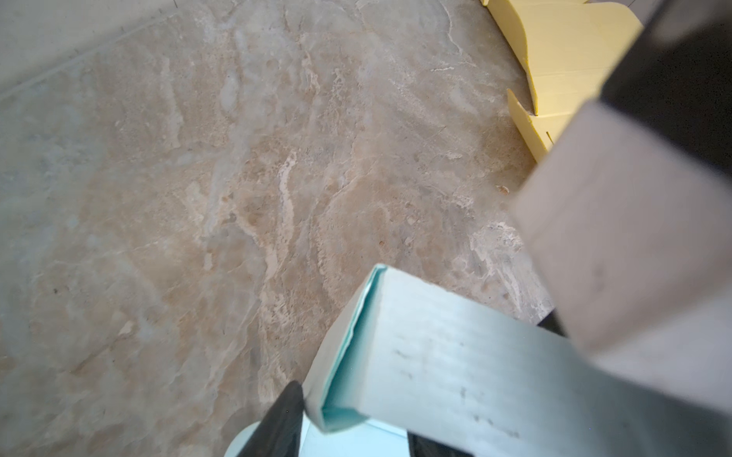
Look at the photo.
The surface at (x=529, y=279) lies at roughly 0.211 m from the camera.
For the surface at (x=55, y=253) versus the surface at (x=415, y=402), the deeper object is the surface at (x=55, y=253).
The surface at (x=55, y=253) and the surface at (x=148, y=168) are 0.070 m apart.
Of the surface at (x=266, y=136) and the surface at (x=118, y=333), the one sitting further away is the surface at (x=266, y=136).
The surface at (x=148, y=168) sits 0.175 m from the camera.
The camera is separated from the surface at (x=205, y=183) by 0.180 m.
